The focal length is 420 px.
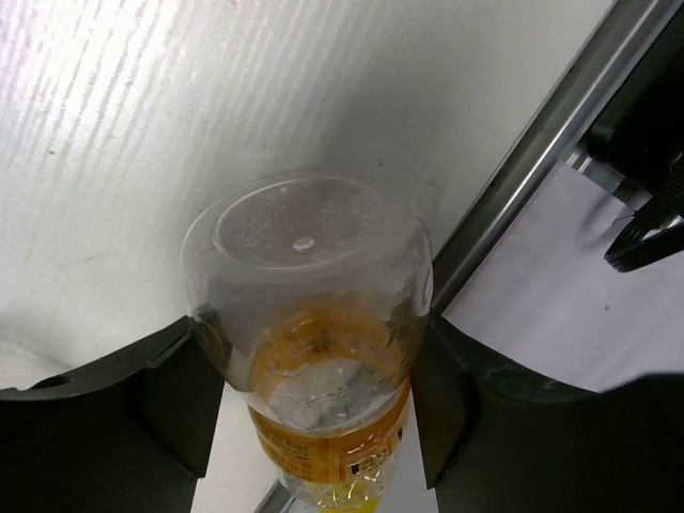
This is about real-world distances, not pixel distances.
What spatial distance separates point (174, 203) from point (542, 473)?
0.123 metres

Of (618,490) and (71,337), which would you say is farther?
(71,337)

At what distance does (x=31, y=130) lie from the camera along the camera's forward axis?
0.119 m

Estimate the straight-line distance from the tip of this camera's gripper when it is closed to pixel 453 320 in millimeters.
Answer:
65

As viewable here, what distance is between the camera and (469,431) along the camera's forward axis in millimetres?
76

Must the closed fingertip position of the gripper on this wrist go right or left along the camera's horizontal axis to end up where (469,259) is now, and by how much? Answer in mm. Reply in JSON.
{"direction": "right", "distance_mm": 59}

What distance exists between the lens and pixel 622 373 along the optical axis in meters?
0.219

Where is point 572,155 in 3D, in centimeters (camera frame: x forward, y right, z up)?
(15.3, 8.8, 3.9)

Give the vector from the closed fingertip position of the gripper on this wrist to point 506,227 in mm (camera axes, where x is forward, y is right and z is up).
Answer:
(13, 72, 30)

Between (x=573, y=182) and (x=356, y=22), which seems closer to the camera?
(x=356, y=22)

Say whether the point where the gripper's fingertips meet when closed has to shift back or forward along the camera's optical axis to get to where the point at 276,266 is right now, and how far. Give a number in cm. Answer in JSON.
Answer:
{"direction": "back", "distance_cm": 3.1}

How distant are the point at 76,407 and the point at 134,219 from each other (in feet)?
0.290

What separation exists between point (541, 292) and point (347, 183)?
0.101 metres

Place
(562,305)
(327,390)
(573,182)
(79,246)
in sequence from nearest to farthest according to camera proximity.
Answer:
(327,390) < (79,246) < (573,182) < (562,305)

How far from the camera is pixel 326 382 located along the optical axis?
0.355 feet

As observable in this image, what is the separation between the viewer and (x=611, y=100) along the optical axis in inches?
5.68

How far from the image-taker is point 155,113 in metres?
0.123

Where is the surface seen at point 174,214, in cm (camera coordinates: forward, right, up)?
(13.8, -5.3, 1.5)

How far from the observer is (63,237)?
0.135m

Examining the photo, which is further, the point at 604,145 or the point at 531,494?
the point at 604,145

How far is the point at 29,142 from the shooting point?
0.395 ft

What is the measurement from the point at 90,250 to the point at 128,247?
0.040 ft

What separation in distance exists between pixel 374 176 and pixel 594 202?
0.091 metres

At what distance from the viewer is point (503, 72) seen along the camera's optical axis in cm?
13.7

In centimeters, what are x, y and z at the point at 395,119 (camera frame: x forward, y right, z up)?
(13.7, 2.0, 4.6)

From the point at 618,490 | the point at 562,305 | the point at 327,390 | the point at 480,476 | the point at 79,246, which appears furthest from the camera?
the point at 562,305

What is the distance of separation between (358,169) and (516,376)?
87 mm
